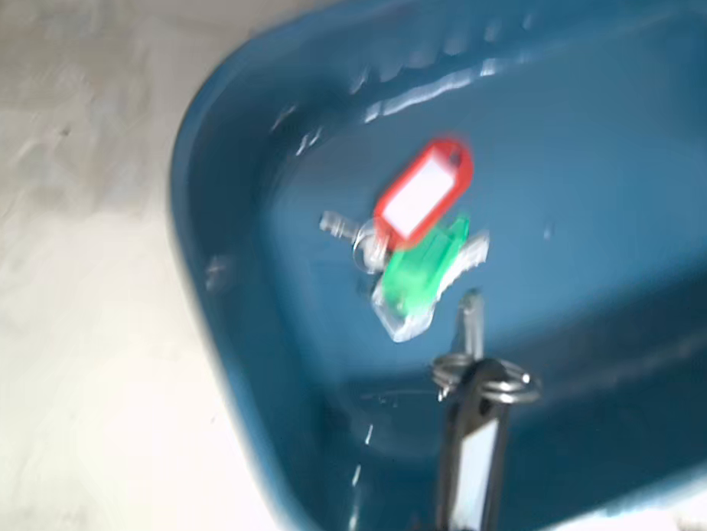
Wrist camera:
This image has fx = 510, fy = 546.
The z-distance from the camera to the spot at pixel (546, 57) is 19.9 centimetres.
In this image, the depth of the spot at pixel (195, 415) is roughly 22.4 centimetres.
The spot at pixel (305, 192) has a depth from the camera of 21.1 centimetres.
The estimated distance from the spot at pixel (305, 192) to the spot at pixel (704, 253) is 17.0 centimetres.
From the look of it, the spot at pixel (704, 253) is 19.7 centimetres from the camera.
